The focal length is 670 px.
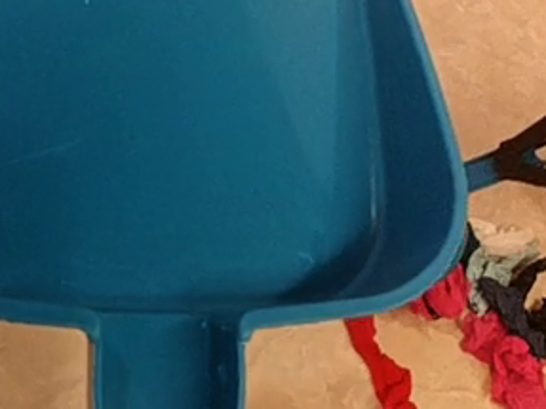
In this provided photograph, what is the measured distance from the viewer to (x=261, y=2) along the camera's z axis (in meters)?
0.140

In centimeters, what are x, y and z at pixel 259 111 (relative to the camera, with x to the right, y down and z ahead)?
(-0.2, -1.8, 13.1)

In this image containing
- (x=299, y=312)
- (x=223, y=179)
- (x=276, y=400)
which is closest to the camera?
(x=299, y=312)

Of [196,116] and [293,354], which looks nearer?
[196,116]

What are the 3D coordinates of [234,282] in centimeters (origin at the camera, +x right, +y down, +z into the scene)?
(-0.7, 1.4, 11.8)

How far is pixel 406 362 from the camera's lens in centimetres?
42.0

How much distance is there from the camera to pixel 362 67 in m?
0.145

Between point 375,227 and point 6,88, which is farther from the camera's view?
point 375,227

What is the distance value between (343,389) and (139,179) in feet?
1.045

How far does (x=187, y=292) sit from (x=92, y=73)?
0.143ft

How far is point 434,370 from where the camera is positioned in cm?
42.0

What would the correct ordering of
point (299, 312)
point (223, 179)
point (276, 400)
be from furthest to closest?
1. point (276, 400)
2. point (223, 179)
3. point (299, 312)

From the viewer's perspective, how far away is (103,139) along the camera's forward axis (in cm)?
11.6

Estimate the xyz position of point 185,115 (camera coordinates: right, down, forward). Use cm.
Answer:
(-1.6, -1.7, 12.4)

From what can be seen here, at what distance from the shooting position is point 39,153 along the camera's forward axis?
11.0 cm

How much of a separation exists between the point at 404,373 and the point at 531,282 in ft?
0.403

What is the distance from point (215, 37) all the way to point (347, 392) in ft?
1.030

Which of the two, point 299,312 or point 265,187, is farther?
point 265,187

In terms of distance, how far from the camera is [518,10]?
0.657 m

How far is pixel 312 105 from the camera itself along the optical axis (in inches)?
5.40

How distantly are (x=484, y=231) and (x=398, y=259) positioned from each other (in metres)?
0.384

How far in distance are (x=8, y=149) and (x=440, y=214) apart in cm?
7.6

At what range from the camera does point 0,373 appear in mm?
376
